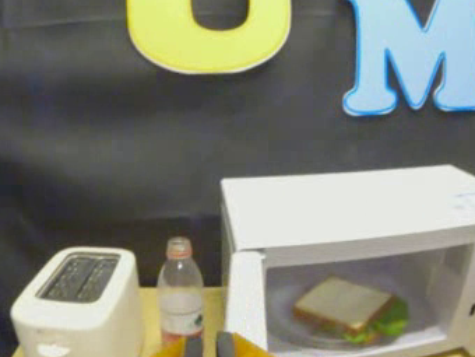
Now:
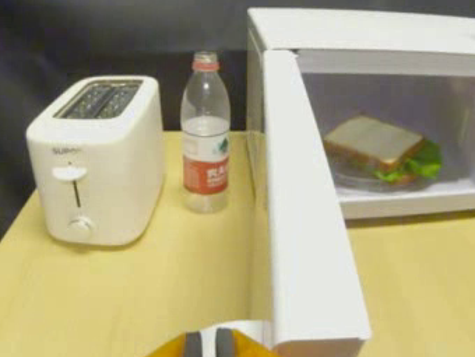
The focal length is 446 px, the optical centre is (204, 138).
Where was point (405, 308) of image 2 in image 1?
out of view
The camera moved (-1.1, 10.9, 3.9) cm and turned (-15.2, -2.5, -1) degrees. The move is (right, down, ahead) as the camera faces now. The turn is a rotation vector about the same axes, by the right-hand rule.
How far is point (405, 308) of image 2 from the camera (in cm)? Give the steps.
Same point in image 1: out of view, so can't triangulate
Estimated depth ≈ 41.4 cm
